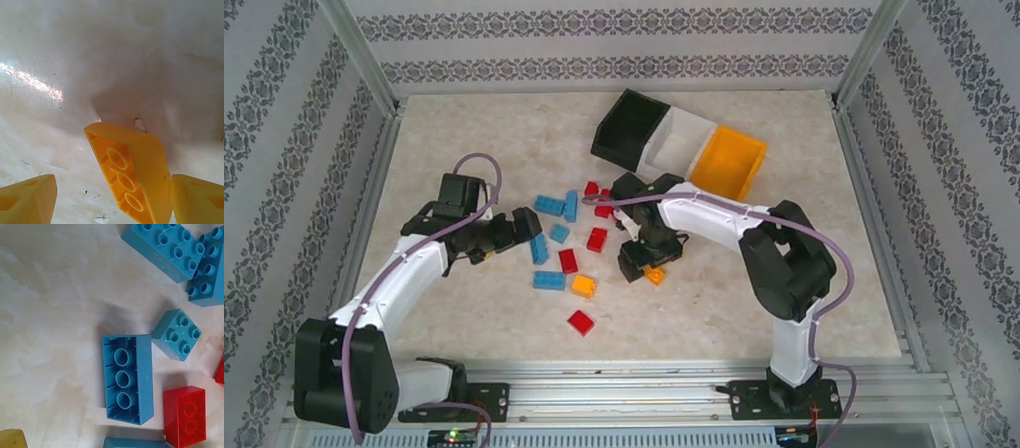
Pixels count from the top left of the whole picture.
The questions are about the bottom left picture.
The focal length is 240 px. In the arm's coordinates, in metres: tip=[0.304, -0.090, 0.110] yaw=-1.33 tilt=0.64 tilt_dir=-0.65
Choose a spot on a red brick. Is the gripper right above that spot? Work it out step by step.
Red brick: pixel (183, 416)
Going straight down, the gripper lands at: (78, 394)
Gap right in the image ≈ 0.084 m
Gap up in the image ≈ -0.024 m
Image right, in the arm's axes = (cos(yaw), sin(yaw)) = (cos(-1.33), sin(-1.33)) = (0.238, -0.971)
Image up, in the arm's axes = (-sin(yaw), cos(yaw)) = (0.971, 0.238)
Move = gap right × image right + gap up × image up = 0.084 × (0.238, -0.971) + (-0.024) × (0.971, 0.238) = (-0.003, -0.087) m
New position = tip + move = (0.304, -0.090) + (-0.003, -0.087) = (0.301, -0.177) m
Length of the move = √((-0.003)² + (-0.087)²) = 0.087 m
Lined up (within 0.02 m)? 0.087 ≥ 0.02, so no
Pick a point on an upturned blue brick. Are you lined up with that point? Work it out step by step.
Upturned blue brick: pixel (127, 379)
Going straight down, the gripper lands at: (78, 394)
Gap right in the image ≈ 0.031 m
Gap up in the image ≈ 0.012 m
Image right, in the arm's axes = (cos(yaw), sin(yaw)) = (cos(-1.33), sin(-1.33)) = (0.238, -0.971)
Image up, in the arm's axes = (-sin(yaw), cos(yaw)) = (0.971, 0.238)
Move = gap right × image right + gap up × image up = 0.031 × (0.238, -0.971) + 0.012 × (0.971, 0.238) = (0.019, -0.027) m
New position = tip + move = (0.304, -0.090) + (0.019, -0.027) = (0.323, -0.117) m
Length of the move = √(0.019² + (-0.027)²) = 0.033 m
Lined up (within 0.02 m)? 0.033 ≥ 0.02, so no
